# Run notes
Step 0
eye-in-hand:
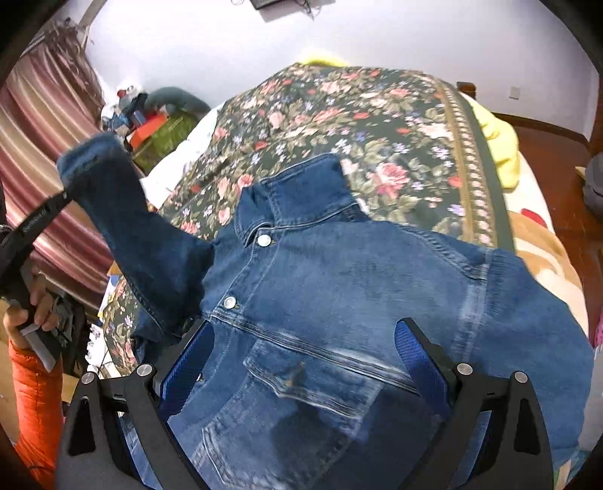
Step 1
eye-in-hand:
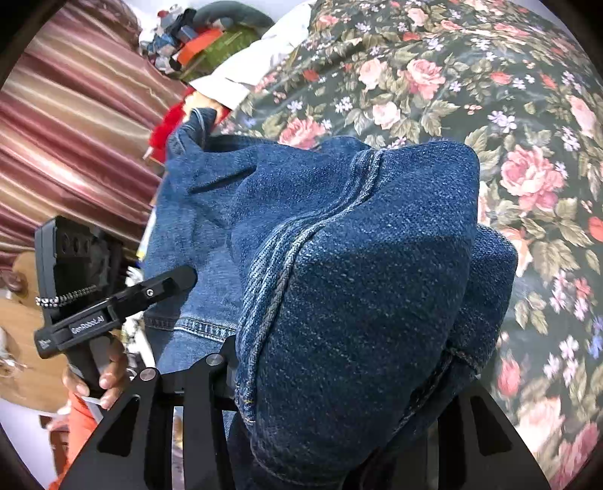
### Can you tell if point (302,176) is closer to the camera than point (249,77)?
Yes

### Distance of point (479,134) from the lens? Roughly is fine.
Around 14 centimeters.

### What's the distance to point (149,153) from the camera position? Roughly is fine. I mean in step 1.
I'd say 78 centimeters.

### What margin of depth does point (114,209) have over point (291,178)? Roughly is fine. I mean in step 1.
By about 104 centimeters.

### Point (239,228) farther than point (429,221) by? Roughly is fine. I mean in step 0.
11 centimeters farther.

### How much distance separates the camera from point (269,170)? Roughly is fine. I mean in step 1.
11 centimeters.

